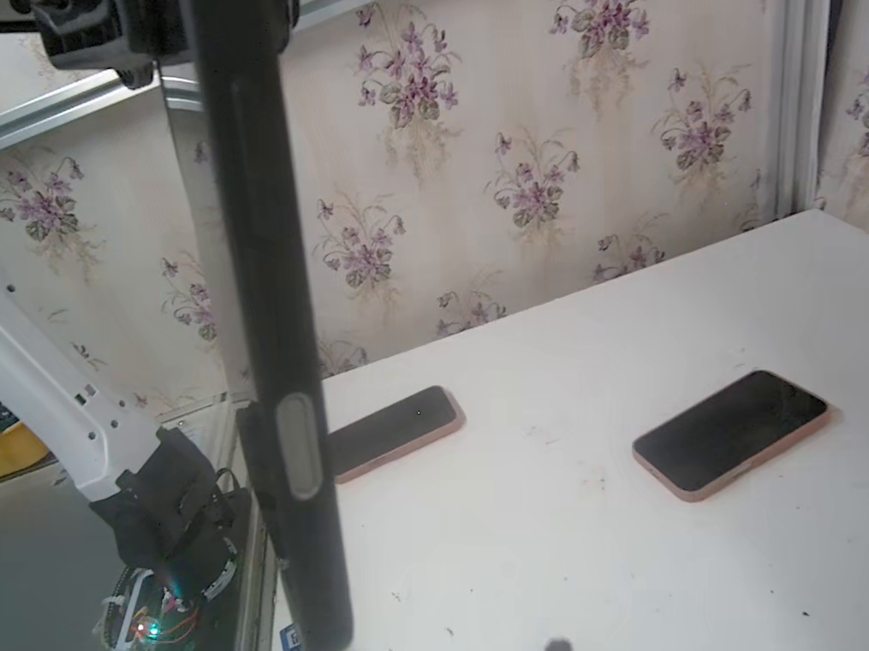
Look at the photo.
Operator: the depth at the phone at (736, 429)? Report lengths in mm.
Robot: About 486 millimetres.
Operator: Give your best guess for how wide the phone at (736, 429) is. Report lengths in mm.
Robot: About 72 millimetres.
Operator: How far does the phone at (736, 429) extend at its longest? Report lengths in mm.
Robot: About 151 millimetres.
